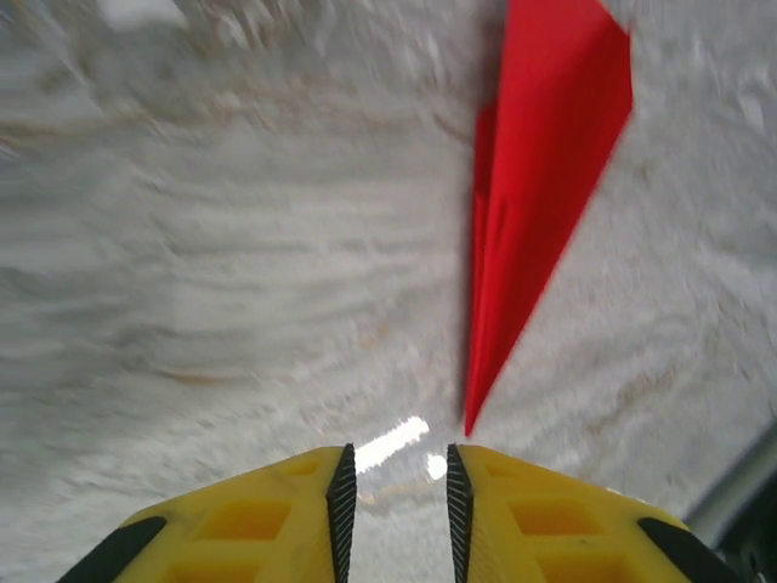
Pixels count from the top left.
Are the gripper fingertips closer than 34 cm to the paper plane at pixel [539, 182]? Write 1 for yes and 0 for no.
1
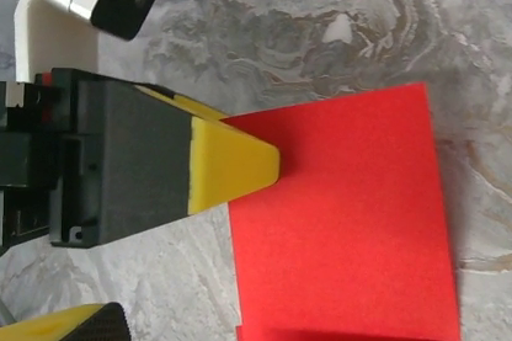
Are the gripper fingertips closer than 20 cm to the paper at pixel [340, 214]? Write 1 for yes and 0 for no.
1
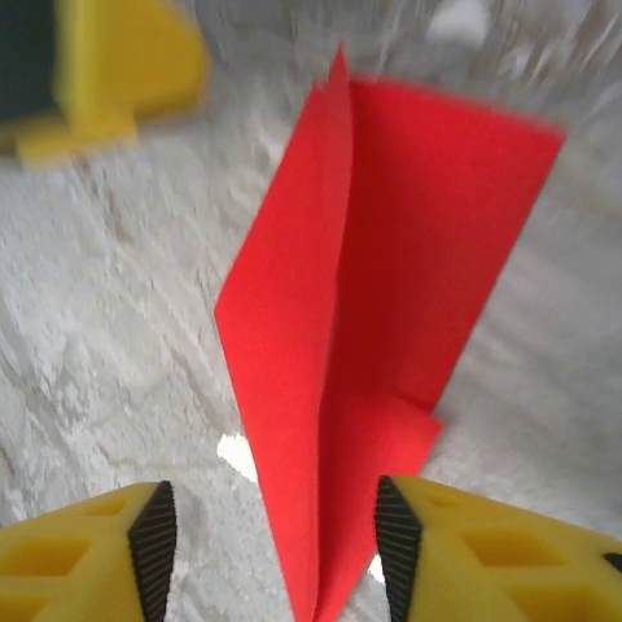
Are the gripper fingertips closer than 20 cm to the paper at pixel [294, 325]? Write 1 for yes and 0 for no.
1
